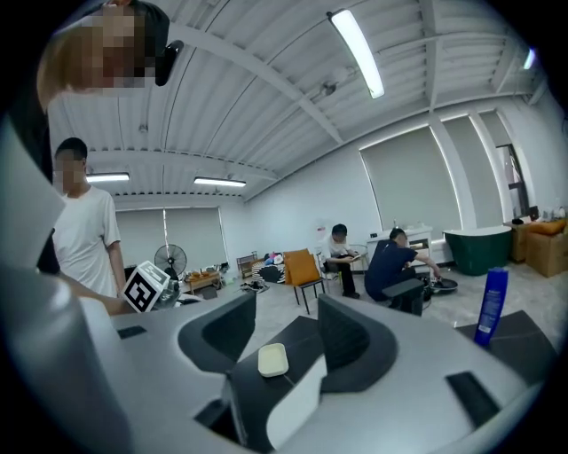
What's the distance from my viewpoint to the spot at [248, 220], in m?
4.91
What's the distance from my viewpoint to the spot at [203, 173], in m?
2.83
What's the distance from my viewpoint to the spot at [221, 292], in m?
3.07
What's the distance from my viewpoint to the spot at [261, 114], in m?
1.66
